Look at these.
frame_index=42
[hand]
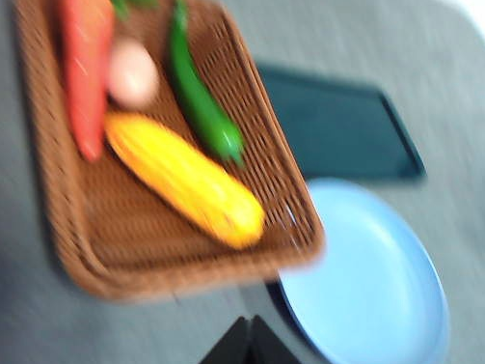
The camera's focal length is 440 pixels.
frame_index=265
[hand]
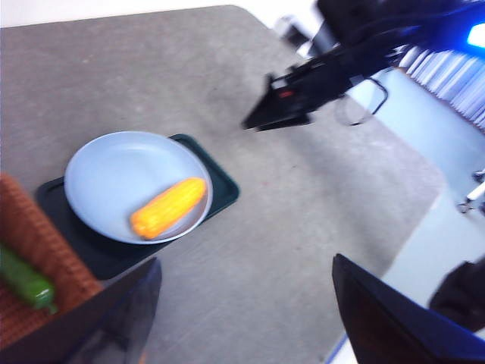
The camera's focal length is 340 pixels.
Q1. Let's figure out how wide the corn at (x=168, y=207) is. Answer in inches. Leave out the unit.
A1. 2.0

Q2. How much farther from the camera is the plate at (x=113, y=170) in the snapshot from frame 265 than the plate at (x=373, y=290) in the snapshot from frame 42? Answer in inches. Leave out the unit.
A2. 3.9

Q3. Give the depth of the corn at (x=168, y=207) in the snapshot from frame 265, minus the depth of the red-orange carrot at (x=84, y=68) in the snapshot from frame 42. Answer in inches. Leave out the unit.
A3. 6.7

